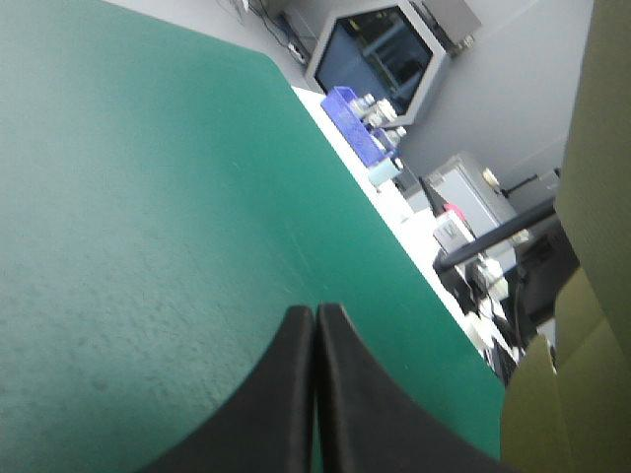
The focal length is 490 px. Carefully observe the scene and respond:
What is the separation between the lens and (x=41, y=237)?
11.36 inches

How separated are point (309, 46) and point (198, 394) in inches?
162.26

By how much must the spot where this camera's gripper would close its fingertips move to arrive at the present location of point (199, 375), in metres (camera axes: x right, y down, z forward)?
(-0.076, 0.077, 0.205)

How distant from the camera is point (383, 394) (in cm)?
7.8

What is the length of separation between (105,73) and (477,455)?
44.6 centimetres

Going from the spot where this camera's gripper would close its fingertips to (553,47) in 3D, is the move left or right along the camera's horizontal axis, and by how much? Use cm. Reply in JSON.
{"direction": "right", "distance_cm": 166.3}

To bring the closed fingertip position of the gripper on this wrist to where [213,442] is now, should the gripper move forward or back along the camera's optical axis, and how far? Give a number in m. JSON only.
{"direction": "back", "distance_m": 0.055}

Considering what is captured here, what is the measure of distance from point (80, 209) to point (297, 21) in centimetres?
416.0

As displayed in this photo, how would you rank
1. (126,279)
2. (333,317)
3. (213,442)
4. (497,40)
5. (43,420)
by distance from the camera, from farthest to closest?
(497,40) > (126,279) > (43,420) > (333,317) > (213,442)

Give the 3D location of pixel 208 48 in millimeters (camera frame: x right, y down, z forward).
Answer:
(-135, -215, 642)

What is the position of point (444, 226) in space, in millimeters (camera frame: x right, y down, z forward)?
(456, 47, 1677)

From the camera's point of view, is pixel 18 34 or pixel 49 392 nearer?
pixel 49 392

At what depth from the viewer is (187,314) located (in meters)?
0.347

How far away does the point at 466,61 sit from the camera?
3.616 meters

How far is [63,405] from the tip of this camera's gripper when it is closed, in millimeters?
188

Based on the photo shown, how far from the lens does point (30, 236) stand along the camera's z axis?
0.926 feet

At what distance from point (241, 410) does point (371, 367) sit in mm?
25

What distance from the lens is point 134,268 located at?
332 mm

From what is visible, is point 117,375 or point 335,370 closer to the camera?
point 335,370

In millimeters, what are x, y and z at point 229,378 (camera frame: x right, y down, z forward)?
(-58, 117, 345)

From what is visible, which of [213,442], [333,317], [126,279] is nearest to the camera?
[213,442]

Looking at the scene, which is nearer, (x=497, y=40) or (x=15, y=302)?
(x=15, y=302)

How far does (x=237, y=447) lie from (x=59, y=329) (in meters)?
0.241

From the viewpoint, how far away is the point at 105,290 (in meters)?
0.303

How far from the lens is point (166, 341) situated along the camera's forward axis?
0.318 m

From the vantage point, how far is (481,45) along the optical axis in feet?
11.692

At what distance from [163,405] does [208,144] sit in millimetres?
281
